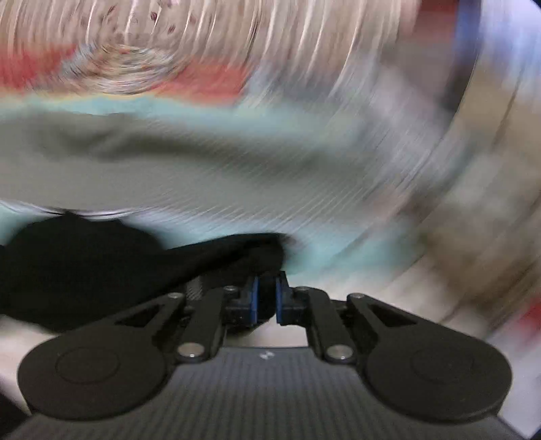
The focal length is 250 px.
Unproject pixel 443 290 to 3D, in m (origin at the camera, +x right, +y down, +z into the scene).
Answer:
(0.243, 0.101, 0.270)

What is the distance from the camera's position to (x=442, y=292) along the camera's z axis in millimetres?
269

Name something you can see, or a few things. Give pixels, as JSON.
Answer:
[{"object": "black pants", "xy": [101, 264]}]

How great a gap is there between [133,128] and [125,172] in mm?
86

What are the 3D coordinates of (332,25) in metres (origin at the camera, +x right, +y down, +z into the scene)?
(0.315, -0.889, 0.902)

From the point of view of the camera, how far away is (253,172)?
44.7cm

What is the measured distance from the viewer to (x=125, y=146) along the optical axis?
1.305 ft

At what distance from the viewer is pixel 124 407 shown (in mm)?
32

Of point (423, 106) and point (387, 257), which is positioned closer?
point (387, 257)

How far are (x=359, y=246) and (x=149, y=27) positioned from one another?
1136 millimetres

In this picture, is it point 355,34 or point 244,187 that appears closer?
point 244,187

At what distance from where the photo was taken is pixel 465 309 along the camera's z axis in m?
0.24

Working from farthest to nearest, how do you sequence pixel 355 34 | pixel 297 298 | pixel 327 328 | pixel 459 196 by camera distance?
pixel 355 34 > pixel 459 196 > pixel 297 298 > pixel 327 328

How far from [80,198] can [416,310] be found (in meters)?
0.54

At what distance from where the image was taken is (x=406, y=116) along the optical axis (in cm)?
67.4

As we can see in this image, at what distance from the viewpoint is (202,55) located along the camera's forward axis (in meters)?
0.93

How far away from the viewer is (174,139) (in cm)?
41.9

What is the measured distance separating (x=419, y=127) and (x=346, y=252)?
0.52 meters
